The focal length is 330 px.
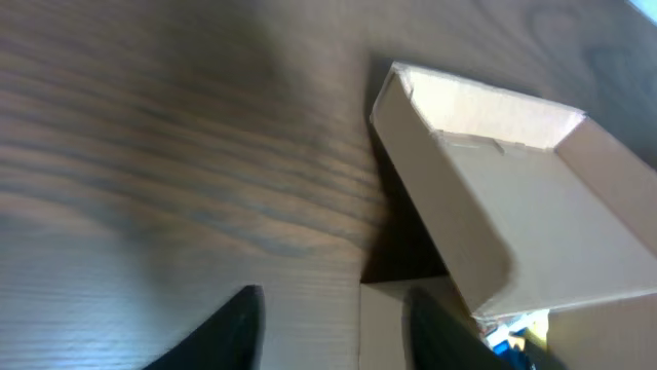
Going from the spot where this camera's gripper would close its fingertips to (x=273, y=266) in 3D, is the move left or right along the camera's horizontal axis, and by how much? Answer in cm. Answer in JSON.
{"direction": "left", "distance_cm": 3.4}

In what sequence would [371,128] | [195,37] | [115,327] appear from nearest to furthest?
[115,327] < [195,37] < [371,128]

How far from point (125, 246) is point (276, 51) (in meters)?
0.143

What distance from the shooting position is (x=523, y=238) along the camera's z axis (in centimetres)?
18.4

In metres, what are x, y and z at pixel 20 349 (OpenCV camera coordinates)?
(-0.142, 0.075, 0.151)

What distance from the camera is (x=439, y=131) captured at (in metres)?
0.248

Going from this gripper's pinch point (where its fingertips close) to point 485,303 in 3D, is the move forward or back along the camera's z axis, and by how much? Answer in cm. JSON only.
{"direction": "forward", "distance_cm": 4.2}

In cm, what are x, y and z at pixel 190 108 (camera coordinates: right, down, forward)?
(-8.0, -4.4, 18.8)

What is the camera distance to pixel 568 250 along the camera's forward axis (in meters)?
0.193

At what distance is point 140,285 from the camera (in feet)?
0.565

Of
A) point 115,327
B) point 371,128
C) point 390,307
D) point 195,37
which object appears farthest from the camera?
point 371,128

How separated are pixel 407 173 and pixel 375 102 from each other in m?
0.077

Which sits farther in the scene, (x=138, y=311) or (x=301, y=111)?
(x=301, y=111)

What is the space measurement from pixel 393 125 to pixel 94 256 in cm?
17.5

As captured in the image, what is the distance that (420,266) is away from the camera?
0.252 meters

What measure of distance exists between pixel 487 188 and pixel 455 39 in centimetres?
14.5

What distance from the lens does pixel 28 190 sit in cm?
15.5

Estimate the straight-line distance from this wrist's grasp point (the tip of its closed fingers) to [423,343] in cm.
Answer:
2.9

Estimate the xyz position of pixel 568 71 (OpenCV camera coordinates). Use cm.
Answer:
(25.5, -12.3, 35.6)

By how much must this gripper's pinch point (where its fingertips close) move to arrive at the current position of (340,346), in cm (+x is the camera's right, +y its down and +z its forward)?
(0.7, 7.3, 12.4)

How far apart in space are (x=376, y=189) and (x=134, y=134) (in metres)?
0.153

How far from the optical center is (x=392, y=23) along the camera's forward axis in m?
0.255

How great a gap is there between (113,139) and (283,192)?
0.314 ft

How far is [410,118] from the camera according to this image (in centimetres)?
18.5

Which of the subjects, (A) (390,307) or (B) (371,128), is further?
(B) (371,128)

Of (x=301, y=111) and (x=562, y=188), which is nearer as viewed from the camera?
(x=301, y=111)

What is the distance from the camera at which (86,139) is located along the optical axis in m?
0.166
